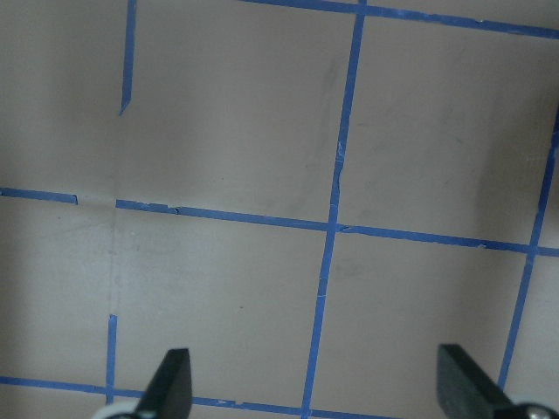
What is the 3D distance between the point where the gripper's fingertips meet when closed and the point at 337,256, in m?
0.32

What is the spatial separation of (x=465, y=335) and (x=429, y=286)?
7.8cm

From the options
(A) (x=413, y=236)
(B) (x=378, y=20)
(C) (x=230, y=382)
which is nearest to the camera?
(B) (x=378, y=20)

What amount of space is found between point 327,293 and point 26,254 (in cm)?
35.8

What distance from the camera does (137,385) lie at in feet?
1.66

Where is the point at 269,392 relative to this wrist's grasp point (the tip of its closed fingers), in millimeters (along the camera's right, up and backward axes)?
(-27, -170, -345)

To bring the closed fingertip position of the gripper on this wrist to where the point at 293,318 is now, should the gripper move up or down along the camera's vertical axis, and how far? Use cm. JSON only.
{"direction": "down", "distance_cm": 7.3}

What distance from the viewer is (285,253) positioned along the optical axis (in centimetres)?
47.5

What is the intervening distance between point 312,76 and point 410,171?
0.499 ft

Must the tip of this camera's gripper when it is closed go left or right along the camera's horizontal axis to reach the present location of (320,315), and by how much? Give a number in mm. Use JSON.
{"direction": "right", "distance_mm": 36}

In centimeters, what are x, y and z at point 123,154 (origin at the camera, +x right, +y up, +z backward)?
(-17.7, 6.1, -45.7)

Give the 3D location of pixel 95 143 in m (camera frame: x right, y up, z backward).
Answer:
(-0.208, 0.074, -0.455)

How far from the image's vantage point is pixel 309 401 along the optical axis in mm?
507

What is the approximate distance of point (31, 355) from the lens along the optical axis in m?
0.50

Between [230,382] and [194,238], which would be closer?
[194,238]

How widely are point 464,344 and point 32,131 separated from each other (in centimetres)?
56.2

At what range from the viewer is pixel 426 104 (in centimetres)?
44.6

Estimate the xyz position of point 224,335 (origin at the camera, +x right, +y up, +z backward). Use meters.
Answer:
(-0.069, -0.153, -0.493)

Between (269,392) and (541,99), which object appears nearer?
(541,99)

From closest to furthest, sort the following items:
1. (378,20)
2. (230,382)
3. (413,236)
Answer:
(378,20) < (413,236) < (230,382)

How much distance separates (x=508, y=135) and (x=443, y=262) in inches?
6.27

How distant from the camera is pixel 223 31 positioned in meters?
0.43

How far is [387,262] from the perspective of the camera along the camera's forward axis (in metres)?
0.48

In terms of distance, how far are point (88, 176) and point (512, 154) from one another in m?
0.48

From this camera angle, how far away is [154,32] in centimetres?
43.4

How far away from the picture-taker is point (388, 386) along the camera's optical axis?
503 millimetres

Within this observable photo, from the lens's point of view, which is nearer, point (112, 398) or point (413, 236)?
point (413, 236)
